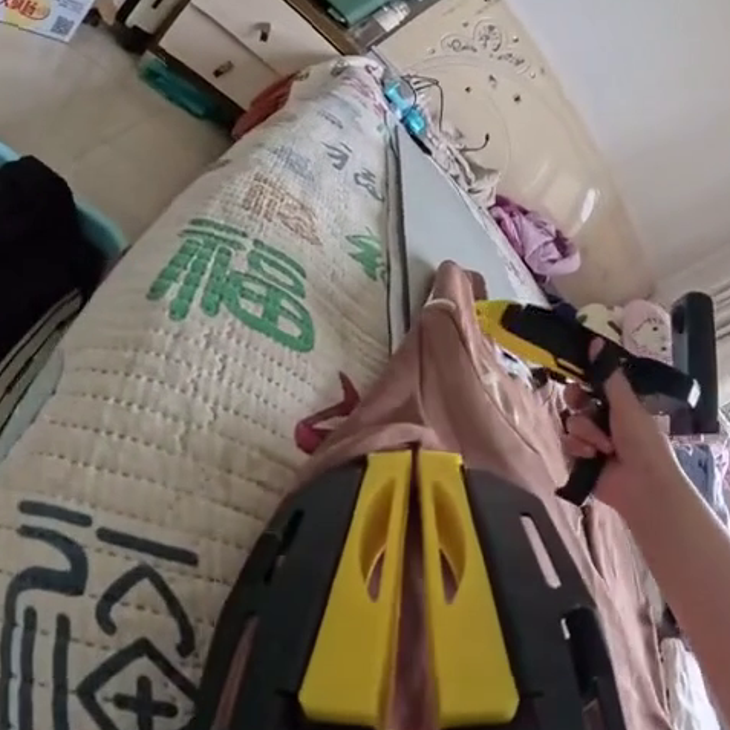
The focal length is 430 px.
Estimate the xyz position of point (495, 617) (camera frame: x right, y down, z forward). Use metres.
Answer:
(0.023, 0.045, 0.065)

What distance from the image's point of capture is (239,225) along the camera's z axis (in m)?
0.298

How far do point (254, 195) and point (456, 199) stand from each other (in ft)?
3.293

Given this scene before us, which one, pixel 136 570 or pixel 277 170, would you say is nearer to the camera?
pixel 136 570

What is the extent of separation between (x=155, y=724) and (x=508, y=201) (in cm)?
228.1

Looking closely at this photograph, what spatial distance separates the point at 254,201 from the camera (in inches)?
13.37

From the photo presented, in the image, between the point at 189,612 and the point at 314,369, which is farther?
the point at 314,369

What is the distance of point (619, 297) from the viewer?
8.001 ft

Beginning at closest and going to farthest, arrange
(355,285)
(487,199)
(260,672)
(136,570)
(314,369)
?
(260,672), (136,570), (314,369), (355,285), (487,199)

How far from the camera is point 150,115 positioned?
121.3 cm

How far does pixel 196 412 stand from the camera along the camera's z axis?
0.173m

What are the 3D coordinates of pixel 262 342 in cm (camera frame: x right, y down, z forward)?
(-5.5, -1.3, 22.9)

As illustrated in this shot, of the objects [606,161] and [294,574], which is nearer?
[294,574]

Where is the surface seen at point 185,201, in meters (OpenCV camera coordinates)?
(-0.138, -0.129, 0.311)

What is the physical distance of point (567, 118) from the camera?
1836 mm

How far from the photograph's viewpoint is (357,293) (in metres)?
0.367

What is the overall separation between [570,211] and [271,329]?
2355 mm

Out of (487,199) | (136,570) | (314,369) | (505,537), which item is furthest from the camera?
(487,199)

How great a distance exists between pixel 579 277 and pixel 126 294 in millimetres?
2553

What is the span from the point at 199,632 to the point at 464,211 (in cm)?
127.2

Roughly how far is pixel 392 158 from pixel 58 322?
69.8 centimetres

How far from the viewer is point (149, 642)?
10.3 cm

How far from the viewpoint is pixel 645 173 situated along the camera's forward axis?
1977 mm
